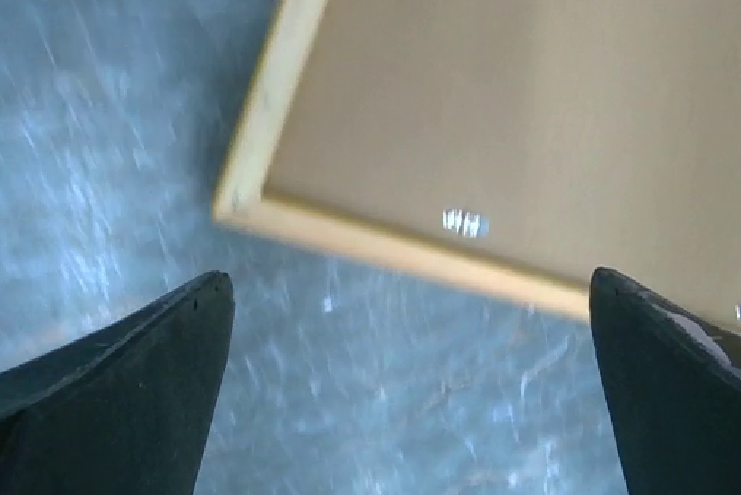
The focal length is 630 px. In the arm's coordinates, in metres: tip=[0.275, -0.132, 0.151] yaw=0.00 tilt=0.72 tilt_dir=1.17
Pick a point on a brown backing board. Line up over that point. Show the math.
Brown backing board: at (654, 53)
Going straight down, the gripper lands at: (308, 177)
Offset right in the picture ≈ 0.180 m
Offset up in the picture ≈ 0.053 m
Picture right, in the arm's axes = (cos(yaw), sin(yaw)) = (cos(0.00), sin(0.00)) = (1.000, 0.000)
Picture up, in the arm's axes = (-sin(yaw), cos(yaw)) = (0.000, 1.000)
Move = offset right × picture right + offset up × picture up = 0.180 × (1.000, 0.000) + 0.053 × (0.000, 1.000) = (0.180, 0.053) m
New position = tip + move = (0.275, -0.132) + (0.180, 0.053) = (0.455, -0.079) m
Distance to move = √(0.180² + 0.053²) = 0.188 m
Lined up to begin with (within 0.02 m)? 0.188 ≥ 0.02, so no
